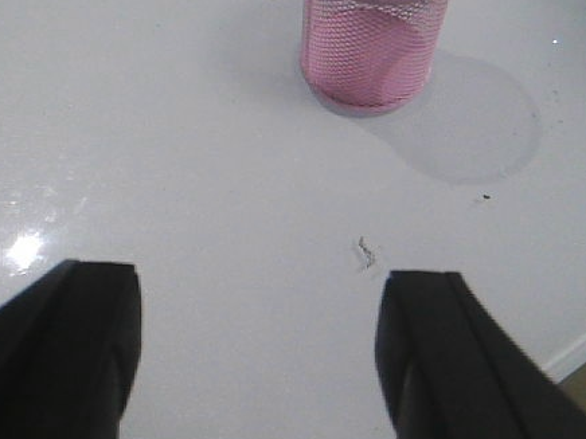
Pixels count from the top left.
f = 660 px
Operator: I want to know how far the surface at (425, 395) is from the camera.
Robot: Roughly 3.6 in.
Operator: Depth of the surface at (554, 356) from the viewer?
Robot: Roughly 13.2 in.
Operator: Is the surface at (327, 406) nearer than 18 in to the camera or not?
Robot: Yes.
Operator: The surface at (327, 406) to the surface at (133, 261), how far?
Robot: Roughly 4.9 in.
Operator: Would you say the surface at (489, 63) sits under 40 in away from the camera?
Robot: Yes.
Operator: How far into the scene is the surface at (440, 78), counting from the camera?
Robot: Roughly 16.0 in.
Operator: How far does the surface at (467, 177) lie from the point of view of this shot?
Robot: Roughly 14.8 in.
